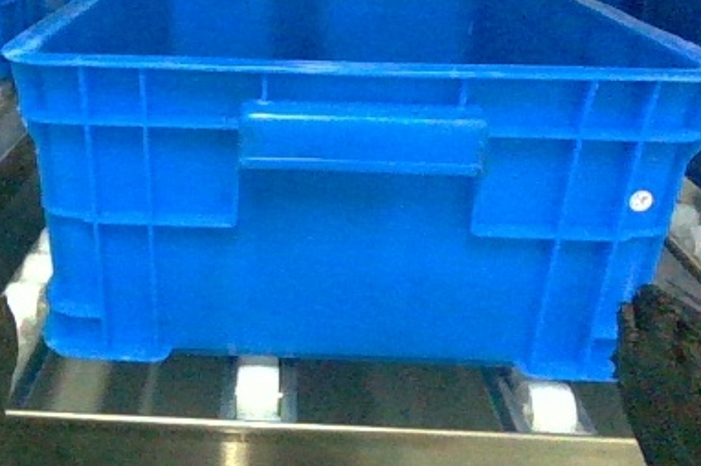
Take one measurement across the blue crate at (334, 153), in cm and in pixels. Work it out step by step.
Actual size ~ 28.7 cm
Edges: (35, 141), (682, 169)
Apparent size = sqrt((682 - 35)**2 + (169 - 141)**2) = 648 px
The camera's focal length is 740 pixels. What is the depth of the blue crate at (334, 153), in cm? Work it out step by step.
Depth = focal length * actual size / apparent size = 740 * 28.7 / 648 = 32.8 cm
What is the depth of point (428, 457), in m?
0.314
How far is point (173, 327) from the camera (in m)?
0.369
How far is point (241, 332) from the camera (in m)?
0.368
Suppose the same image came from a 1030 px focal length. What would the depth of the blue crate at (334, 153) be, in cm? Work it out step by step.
Depth = focal length * actual size / apparent size = 1030 * 28.7 / 648 = 45.6 cm
